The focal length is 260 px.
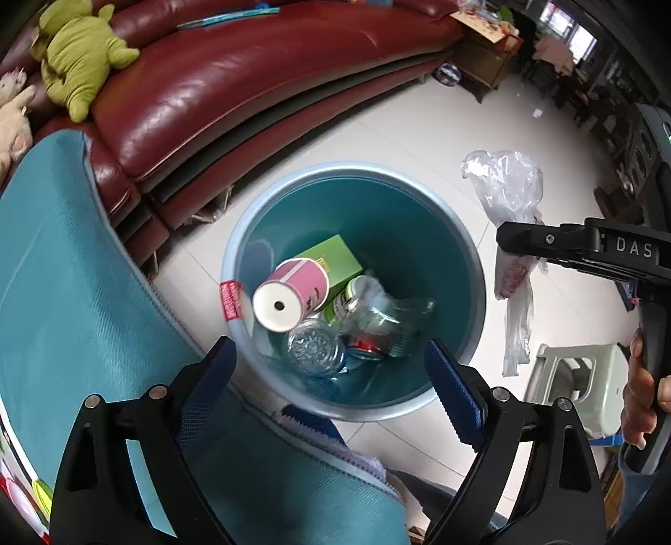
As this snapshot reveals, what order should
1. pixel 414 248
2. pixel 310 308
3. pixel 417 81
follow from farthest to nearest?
pixel 417 81, pixel 414 248, pixel 310 308

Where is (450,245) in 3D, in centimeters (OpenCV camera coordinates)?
(12.7, -2.9, 24.4)

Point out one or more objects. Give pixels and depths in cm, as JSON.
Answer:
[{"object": "bin", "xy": [474, 268], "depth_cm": 21.8}, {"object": "pink cup", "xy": [294, 294], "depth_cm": 23.8}]

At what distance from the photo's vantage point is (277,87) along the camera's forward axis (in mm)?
424

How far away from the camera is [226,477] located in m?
0.095

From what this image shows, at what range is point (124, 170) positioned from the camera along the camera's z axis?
0.289m

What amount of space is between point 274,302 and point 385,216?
16.0 centimetres

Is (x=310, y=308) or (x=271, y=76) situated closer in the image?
(x=310, y=308)

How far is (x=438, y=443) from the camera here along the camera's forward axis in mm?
525

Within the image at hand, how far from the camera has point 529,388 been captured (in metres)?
0.583

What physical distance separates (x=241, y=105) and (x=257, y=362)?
0.455m

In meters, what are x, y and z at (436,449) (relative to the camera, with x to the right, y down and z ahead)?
(0.286, 0.466, 0.519)

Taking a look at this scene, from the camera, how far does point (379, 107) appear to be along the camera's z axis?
0.955 metres

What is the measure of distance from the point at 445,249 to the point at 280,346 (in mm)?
204

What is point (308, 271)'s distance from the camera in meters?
0.281

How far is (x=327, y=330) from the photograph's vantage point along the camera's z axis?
0.290 m

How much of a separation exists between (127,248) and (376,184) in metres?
0.497

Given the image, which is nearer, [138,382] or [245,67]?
[138,382]
